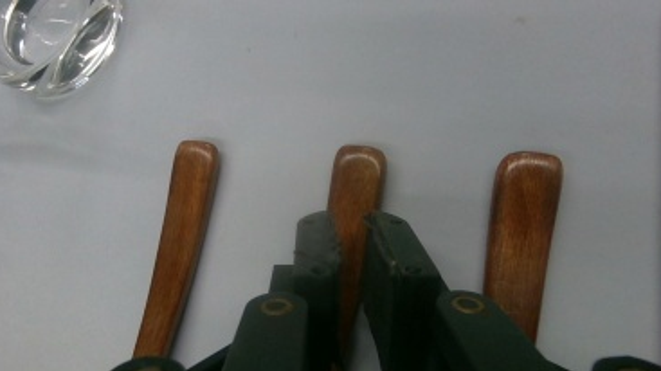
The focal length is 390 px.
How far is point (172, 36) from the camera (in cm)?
15.4
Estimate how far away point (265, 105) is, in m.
0.137
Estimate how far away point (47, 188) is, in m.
0.159
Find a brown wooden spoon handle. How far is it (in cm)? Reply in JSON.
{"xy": [195, 162], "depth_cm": 13.2}
